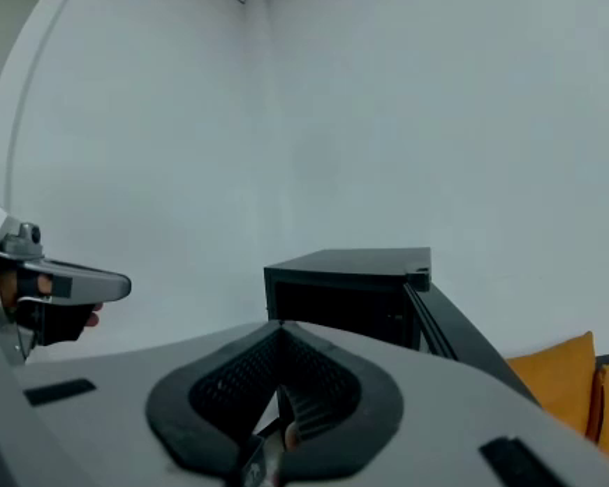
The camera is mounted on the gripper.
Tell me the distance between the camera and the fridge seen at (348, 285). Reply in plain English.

The fridge seen at (348, 285) lies at roughly 43.5 centimeters from the camera.

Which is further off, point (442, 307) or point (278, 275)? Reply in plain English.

Given point (442, 307) and point (278, 275), the farther one from the lens is point (278, 275).

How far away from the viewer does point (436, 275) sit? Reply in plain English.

Point (436, 275) is at a depth of 61.9 centimeters.

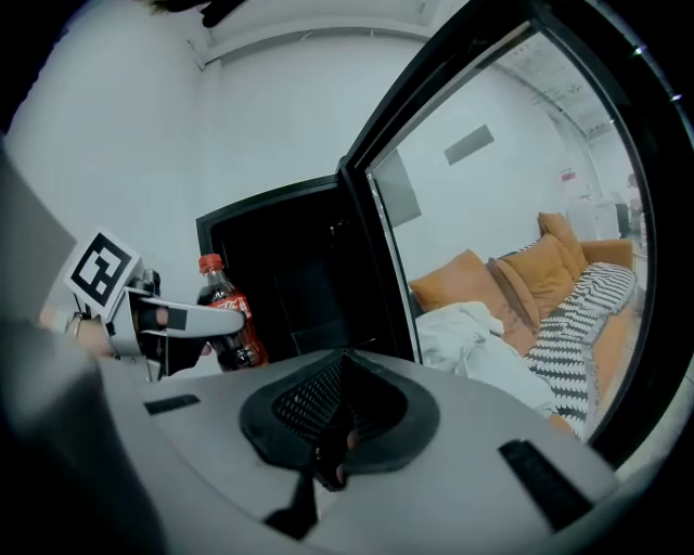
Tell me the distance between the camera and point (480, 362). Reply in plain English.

Point (480, 362) lies at roughly 25.3 centimeters from the camera.

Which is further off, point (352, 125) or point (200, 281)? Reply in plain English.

Given point (352, 125) and point (200, 281), the farther one from the lens is point (352, 125).

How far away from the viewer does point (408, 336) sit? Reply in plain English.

Point (408, 336) is at a depth of 28.0 centimeters.

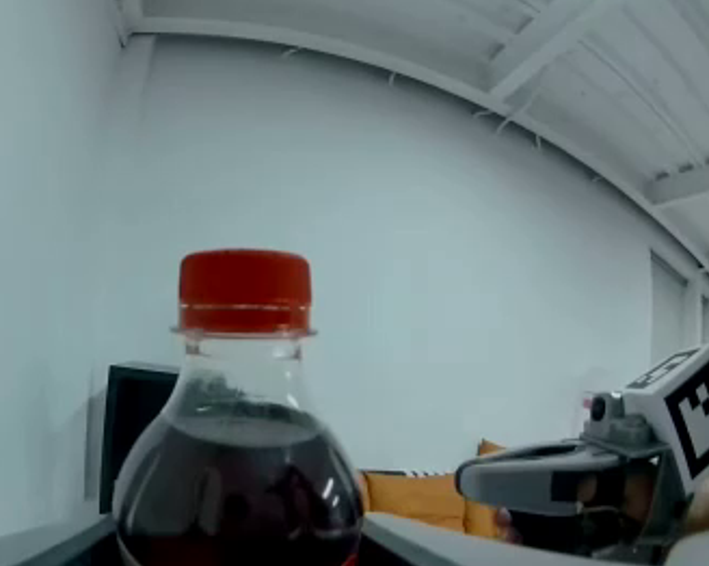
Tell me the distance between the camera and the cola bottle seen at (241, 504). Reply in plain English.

The cola bottle seen at (241, 504) lies at roughly 6.4 centimeters from the camera.

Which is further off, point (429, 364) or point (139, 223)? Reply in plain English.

Given point (429, 364) and point (139, 223), the farther one from the lens is point (429, 364).

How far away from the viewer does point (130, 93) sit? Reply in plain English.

Point (130, 93) is at a depth of 127.5 centimeters.

